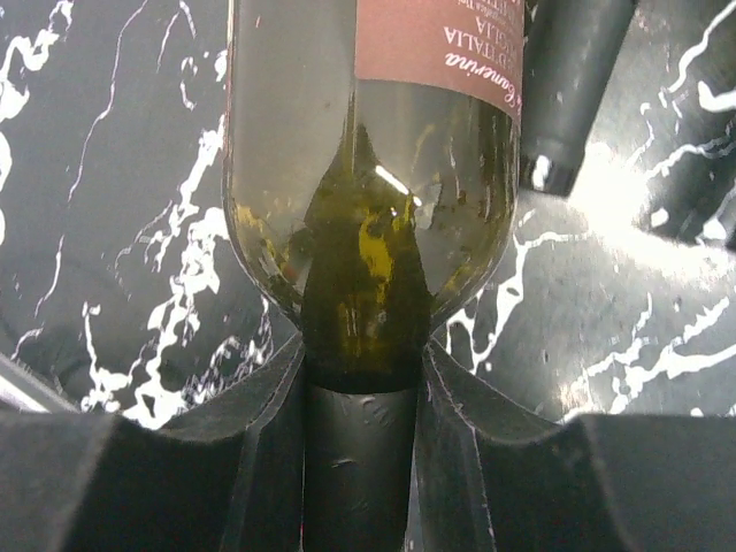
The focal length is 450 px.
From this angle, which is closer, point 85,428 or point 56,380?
point 85,428

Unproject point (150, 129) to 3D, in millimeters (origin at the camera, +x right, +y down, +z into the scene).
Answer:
(-110, -76, 226)

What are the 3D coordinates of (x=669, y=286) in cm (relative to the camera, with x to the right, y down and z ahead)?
(12.8, 0.3, 19.0)

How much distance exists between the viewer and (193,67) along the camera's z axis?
8.46 inches

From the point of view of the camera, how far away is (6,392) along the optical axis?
0.285m

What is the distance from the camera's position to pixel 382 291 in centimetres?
10.1

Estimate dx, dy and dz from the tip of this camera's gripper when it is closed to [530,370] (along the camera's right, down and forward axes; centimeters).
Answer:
(7.7, 2.2, 6.0)

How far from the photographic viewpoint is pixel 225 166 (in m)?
0.113

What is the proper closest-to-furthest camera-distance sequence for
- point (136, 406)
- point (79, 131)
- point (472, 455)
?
1. point (472, 455)
2. point (79, 131)
3. point (136, 406)

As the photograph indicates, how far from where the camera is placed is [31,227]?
254mm

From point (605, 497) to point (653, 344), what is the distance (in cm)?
19.1

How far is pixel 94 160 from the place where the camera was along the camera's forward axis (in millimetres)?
236

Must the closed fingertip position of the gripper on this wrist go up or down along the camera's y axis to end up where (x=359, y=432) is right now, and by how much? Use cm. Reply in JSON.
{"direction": "down", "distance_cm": 1.7}

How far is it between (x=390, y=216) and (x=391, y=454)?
0.060m

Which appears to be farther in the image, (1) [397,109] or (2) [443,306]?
(2) [443,306]

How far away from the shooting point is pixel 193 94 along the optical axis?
0.218m

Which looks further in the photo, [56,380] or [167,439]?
[56,380]

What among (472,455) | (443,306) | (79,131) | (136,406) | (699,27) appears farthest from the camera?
(136,406)

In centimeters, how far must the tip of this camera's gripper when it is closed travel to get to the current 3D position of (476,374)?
8.8

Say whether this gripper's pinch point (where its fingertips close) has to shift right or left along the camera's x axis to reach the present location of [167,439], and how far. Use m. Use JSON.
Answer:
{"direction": "left", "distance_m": 0.017}

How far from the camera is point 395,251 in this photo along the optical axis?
97 millimetres

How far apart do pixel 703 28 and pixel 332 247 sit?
0.177m

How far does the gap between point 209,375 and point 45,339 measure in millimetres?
110

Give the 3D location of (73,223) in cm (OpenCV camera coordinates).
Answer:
(-16.4, -3.2, 24.7)

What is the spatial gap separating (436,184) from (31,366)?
11.61 inches

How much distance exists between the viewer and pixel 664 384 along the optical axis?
0.198 metres
